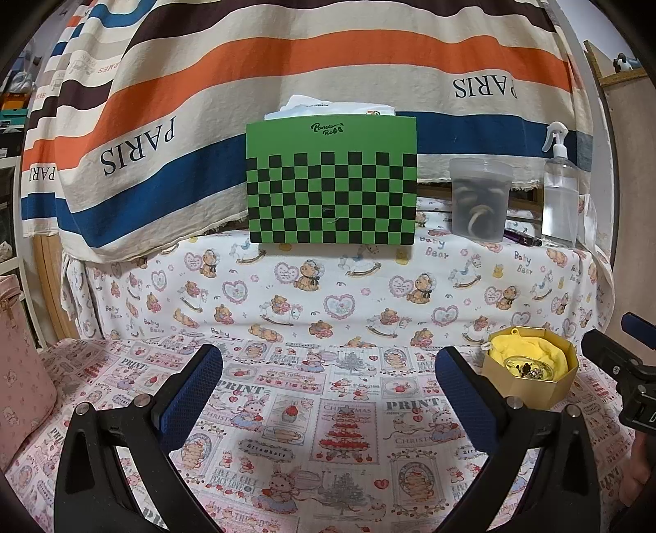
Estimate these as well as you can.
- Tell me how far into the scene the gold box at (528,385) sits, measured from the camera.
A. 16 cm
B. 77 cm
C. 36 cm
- A.
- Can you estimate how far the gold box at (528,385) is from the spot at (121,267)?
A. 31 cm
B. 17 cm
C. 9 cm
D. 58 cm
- D.
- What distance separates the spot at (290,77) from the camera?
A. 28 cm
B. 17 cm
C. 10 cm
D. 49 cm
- A.
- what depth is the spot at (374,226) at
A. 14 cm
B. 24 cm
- B.
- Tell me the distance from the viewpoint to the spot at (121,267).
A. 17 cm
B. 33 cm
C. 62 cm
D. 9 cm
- B.
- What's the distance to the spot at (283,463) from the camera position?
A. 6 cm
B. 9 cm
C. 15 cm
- C.
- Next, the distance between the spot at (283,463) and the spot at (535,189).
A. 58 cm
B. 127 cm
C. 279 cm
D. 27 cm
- A.
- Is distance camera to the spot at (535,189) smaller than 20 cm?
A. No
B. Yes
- A.
